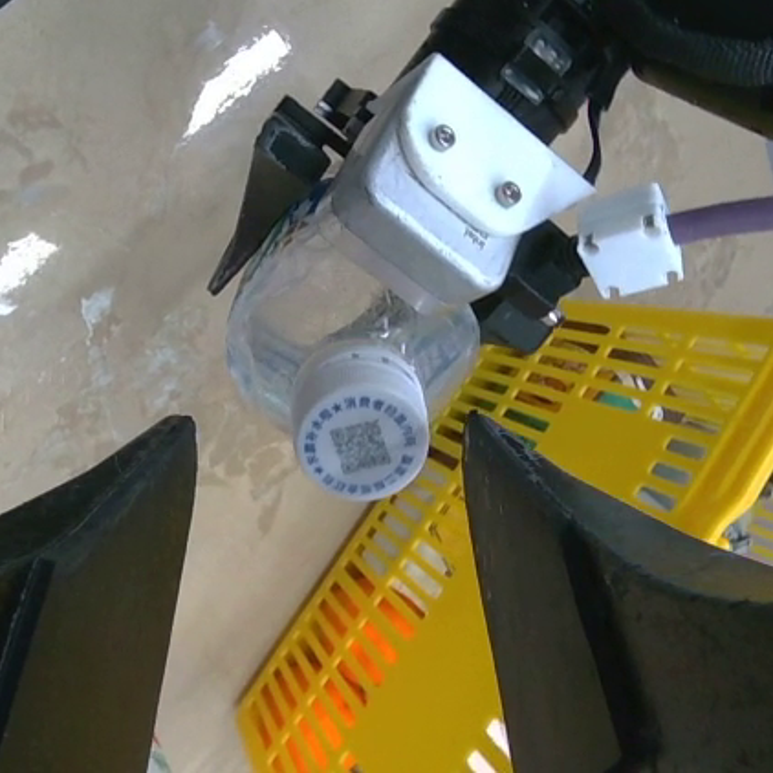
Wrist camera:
With respect to the yellow basket located at (751, 433), the fingertips show up on the left side of the frame.
direction to move the yellow basket located at (751, 433) to reach the bottle located at (328, 352), left or right: left
Horizontal move in the image needed to bring the white cap located at (358, 414) to the yellow basket located at (751, 433): right.
the depth move for the white cap located at (358, 414) to reach the yellow basket located at (751, 433), relative to the camera, is farther
the bottle located at (328, 352) is the destination; in depth from the camera, the yellow basket located at (751, 433) goes closer
